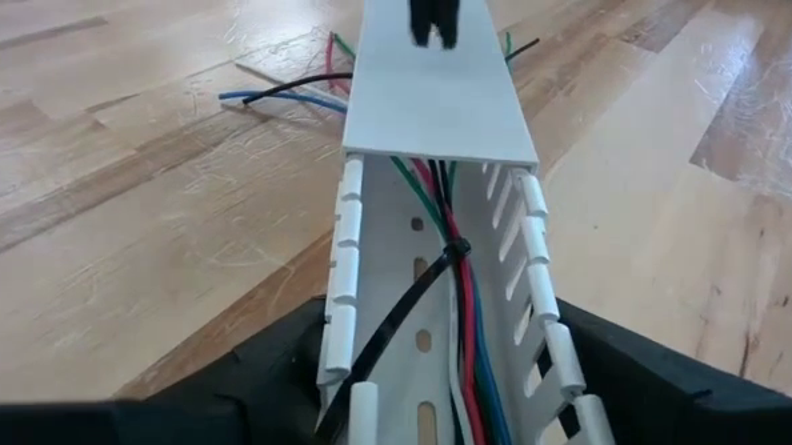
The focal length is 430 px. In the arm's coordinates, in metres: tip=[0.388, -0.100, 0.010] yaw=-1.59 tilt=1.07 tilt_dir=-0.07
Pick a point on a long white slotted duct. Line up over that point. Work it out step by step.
Long white slotted duct: at (428, 399)
Where the gripper would land: (430, 348)
Offset right in the image: about -0.001 m
Offset up in the image: about -0.014 m
Image right, in the arm's axes = (cos(yaw), sin(yaw)) = (cos(-1.59), sin(-1.59)) = (-0.019, -1.000)
Image up, in the arm's axes = (-sin(yaw), cos(yaw)) = (1.000, -0.019)
Move = offset right * image right + offset up * image up = -0.001 * (-0.019, -1.000) + (-0.014) * (1.000, -0.019) = (-0.014, 0.001) m
New position = tip + move = (0.388, -0.100) + (-0.014, 0.001) = (0.374, -0.099) m
Length of the move = sqrt((-0.014)^2 + 0.001^2) = 0.014 m
Lined up before the move (within 0.02 m)? 0.014 < 0.02, so yes
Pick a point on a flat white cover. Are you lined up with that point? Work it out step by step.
Flat white cover: at (428, 99)
Where the gripper would land: (430, 348)
Offset right in the image: about -0.004 m
Offset up in the image: about 0.052 m
Image right, in the arm's axes = (cos(yaw), sin(yaw)) = (cos(-1.59), sin(-1.59)) = (-0.019, -1.000)
Image up, in the arm's axes = (-sin(yaw), cos(yaw)) = (1.000, -0.019)
Move = offset right * image right + offset up * image up = -0.004 * (-0.019, -1.000) + 0.052 * (1.000, -0.019) = (0.052, 0.003) m
New position = tip + move = (0.388, -0.100) + (0.052, 0.003) = (0.440, -0.097) m
Length of the move = sqrt(0.052^2 + 0.003^2) = 0.052 m
Lined up (within 0.02 m)? 0.052 >= 0.02, so no
